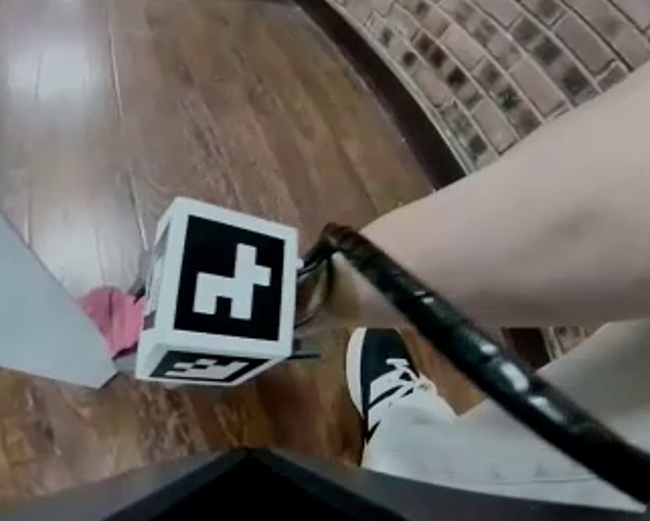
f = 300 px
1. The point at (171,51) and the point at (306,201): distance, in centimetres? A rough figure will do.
50 centimetres
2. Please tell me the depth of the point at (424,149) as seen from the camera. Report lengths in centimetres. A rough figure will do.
78 centimetres
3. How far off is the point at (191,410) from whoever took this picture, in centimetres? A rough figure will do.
33 centimetres
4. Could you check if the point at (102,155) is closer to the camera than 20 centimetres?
no
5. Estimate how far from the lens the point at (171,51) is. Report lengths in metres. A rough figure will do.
0.60 metres
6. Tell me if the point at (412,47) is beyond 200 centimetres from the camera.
no
